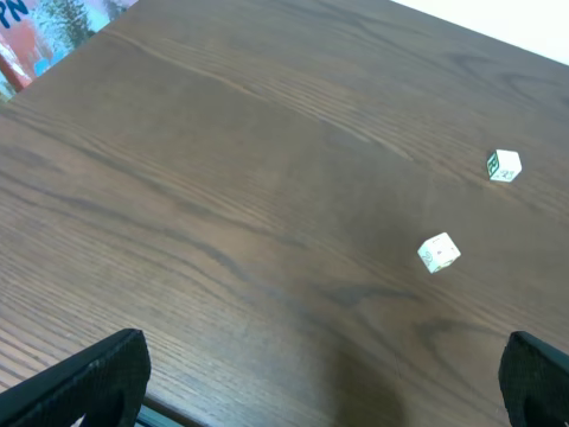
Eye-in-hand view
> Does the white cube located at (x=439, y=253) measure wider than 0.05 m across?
no
